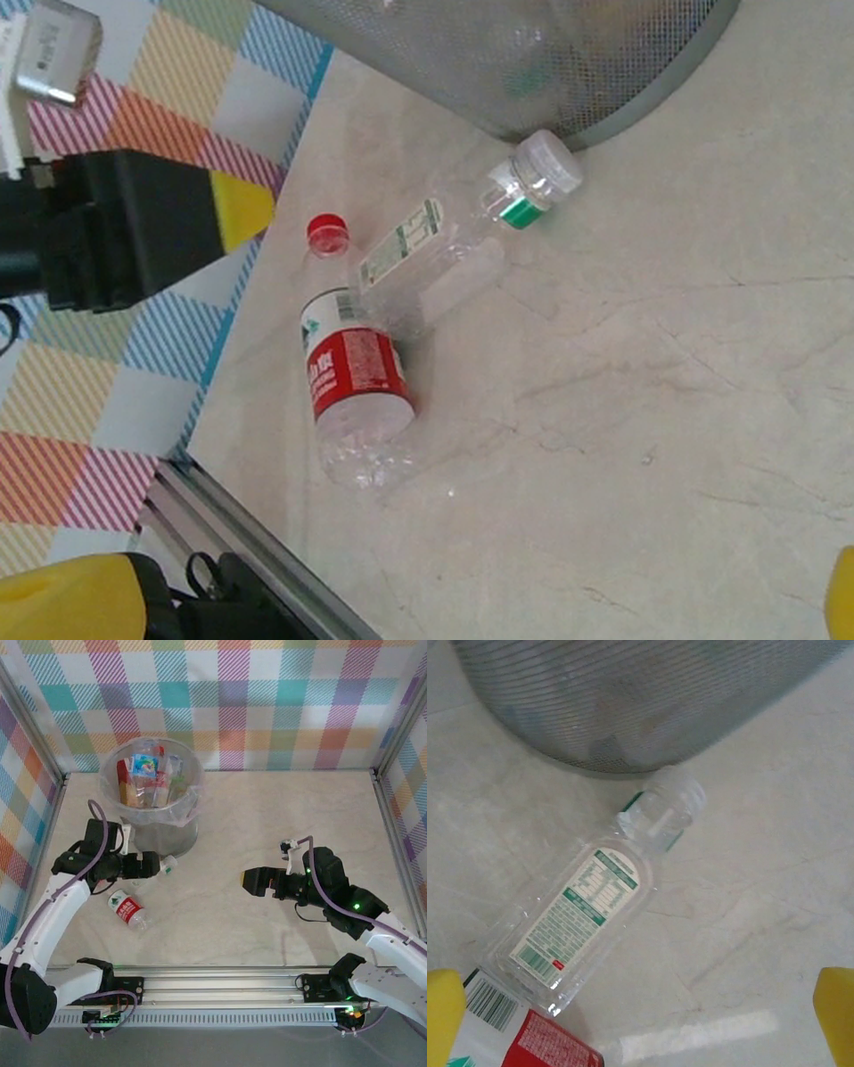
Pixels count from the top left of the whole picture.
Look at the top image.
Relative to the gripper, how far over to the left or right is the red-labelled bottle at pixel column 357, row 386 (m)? Left: 0.073 m.
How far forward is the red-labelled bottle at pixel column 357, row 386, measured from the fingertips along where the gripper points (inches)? 11.6 in.
